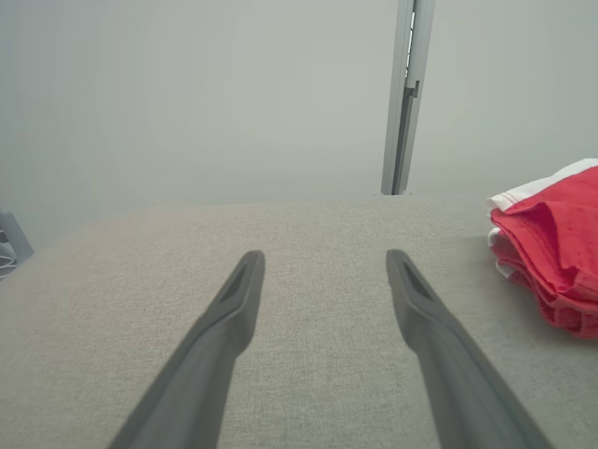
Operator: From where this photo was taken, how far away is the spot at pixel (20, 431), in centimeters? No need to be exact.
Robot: roughly 18 cm
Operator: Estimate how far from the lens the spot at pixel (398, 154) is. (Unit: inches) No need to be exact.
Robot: roughly 29 in
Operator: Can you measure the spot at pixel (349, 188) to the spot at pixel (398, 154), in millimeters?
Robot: roughly 145 mm
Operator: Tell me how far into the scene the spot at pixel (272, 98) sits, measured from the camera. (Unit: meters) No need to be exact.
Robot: roughly 0.68 m
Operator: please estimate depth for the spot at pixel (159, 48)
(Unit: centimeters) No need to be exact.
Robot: roughly 64 cm
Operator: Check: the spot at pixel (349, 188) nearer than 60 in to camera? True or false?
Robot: true
